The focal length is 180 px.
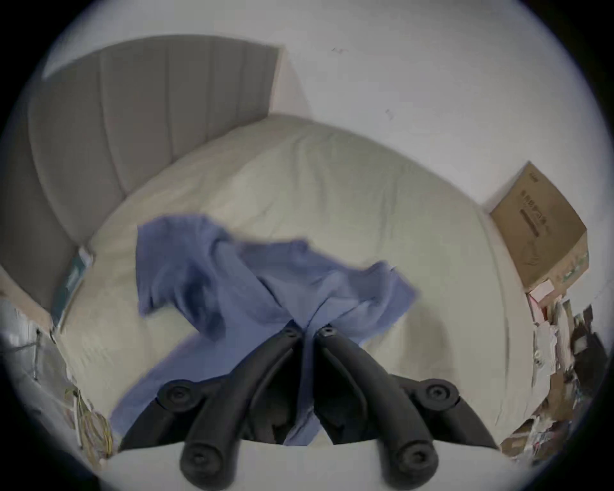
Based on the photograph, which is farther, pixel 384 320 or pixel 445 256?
pixel 445 256

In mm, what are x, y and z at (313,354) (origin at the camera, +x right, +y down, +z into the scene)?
(4, 59, 88)

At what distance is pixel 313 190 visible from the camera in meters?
0.372

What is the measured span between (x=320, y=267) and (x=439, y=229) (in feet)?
1.271

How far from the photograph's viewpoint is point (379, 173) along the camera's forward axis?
0.518 meters

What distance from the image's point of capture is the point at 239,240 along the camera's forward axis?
0.258m

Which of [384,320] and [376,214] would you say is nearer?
[384,320]

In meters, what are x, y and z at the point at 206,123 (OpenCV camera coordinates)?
(-0.297, -0.363, 0.403)

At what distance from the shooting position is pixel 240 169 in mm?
368

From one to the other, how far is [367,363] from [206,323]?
187 mm

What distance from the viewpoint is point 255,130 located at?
21.51 inches

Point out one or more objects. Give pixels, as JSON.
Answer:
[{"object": "blue short-sleeved shirt", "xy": [232, 285]}]

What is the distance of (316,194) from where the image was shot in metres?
0.363

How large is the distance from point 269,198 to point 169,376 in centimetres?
31.7

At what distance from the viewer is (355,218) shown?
34.6 cm

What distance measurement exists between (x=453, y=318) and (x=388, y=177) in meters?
0.441

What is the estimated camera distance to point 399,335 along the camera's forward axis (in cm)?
22.0

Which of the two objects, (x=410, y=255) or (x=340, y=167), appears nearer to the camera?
(x=410, y=255)
